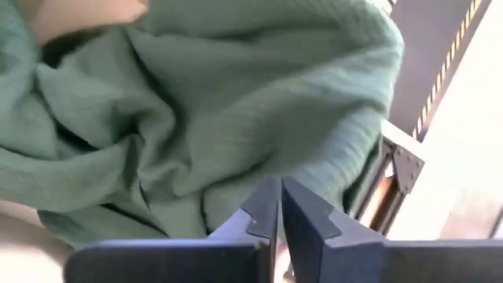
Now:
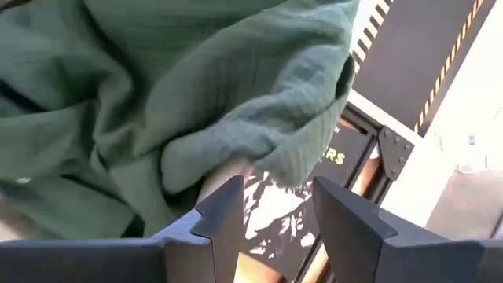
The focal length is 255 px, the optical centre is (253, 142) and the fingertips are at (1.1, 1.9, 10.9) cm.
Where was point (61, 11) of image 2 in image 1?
[115, 54]
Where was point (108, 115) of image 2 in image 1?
[152, 152]
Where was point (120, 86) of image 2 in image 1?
[164, 123]
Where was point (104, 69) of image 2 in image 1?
[150, 107]
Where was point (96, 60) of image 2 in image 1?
[145, 100]
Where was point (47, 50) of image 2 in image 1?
[106, 95]
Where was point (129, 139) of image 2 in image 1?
[171, 177]
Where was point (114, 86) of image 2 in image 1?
[158, 122]
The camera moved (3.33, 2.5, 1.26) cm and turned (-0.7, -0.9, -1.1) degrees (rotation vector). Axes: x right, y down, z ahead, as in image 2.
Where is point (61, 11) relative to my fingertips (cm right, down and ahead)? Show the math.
Match in image 1: (115, 54)
Lens distortion: small
Corrected for the turn = (115, 54) rotated by (0.7, 0.9, 1.1) degrees = (121, 49)
Parallax in x = 121 − 61 = 60 px
Pixels from centre = 121 − 253 = -132 px
Depth = (focal length × move right − pixels from centre × move ahead) / parallax = (255 × 3.33 − (-132) × 1.26) / 60 = (849.15 − (-166.32)) / 60 = 1015.47 / 60 = 16.9 cm
Right of the camera ≈ -12.9 cm
Down from the camera ≈ -8.8 cm
Offset = (right, down, depth) − fingertips = (-12.9, -8.8, 16.9) − (1.1, 1.9, 10.9) = (-14.0, -10.7, 6.0) cm
Between the fingers? no
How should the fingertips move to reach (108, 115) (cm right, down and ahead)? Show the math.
Match in image 1: (152, 152)
Lens distortion: small
Corrected for the turn = (152, 152) rotated by (0.7, 0.9, 1.1) degrees = (156, 147)
Parallax in x = 156 − 108 = 48 px
Pixels from centre = 156 − 253 = -97 px
Depth = (focal length × move right − pixels from centre × move ahead) / parallax = (255 × 3.33 − (-97) × 1.26) / 48 = (849.15 − (-122.22)) / 48 = 971.37 / 48 = 20.2 cm
Right of the camera = (x − centre x) × depth / focal length = (108 − 253) × 20.2 / 255 = -11.5 cm
Down from the camera = (y − centre y) × depth / focal length = (115 − 142) × 20.2 / 255 = -2.1 cm
Offset = (right, down, depth) − fingertips = (-11.5, -2.1, 20.2) − (1.1, 1.9, 10.9) = (-12.6, -4.0, 9.3) cm
Between the fingers? no
